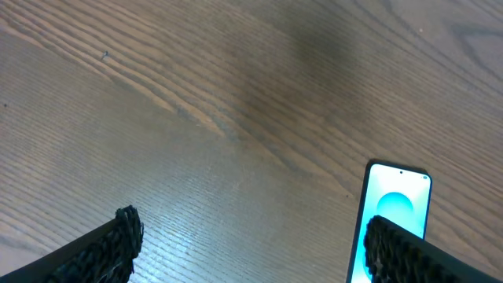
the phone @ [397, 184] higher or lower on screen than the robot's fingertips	higher
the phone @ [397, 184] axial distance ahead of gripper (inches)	6.5
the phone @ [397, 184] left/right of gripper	right
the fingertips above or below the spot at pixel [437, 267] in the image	above
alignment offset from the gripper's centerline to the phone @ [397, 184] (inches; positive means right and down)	6.4, 3.8
